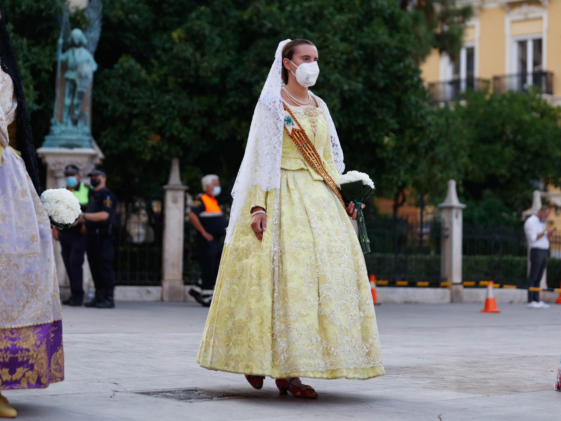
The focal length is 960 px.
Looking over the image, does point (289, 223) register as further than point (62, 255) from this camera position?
No

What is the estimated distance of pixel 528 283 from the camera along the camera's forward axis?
57.6ft

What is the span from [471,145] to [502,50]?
25.6ft

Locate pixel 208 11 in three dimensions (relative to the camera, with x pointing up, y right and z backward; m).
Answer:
(3.45, -1.24, -16.57)

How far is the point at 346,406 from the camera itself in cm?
516

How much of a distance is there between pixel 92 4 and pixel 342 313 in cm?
1167

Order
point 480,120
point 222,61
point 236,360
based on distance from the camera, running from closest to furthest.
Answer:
point 236,360
point 222,61
point 480,120

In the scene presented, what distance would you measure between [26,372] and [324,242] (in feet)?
5.89

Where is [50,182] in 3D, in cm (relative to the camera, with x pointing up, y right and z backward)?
(41, -336, -1399)

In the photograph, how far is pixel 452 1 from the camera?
26152 mm

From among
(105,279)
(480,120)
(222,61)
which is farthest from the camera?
(480,120)

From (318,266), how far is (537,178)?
26398mm

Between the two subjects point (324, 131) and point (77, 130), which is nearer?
point (324, 131)

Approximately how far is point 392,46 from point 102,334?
9789 millimetres

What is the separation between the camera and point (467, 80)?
36.5m

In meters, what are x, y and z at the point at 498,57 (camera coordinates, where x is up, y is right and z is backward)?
(5.84, 8.31, -36.34)

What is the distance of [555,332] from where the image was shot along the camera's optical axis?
36.8 feet

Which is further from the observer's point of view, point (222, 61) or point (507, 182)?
point (507, 182)

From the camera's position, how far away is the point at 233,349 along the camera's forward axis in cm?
531

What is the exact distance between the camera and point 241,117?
1633 centimetres

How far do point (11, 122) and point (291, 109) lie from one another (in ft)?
5.41

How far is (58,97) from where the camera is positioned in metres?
14.5

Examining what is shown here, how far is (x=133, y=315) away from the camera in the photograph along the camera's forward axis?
38.1 feet
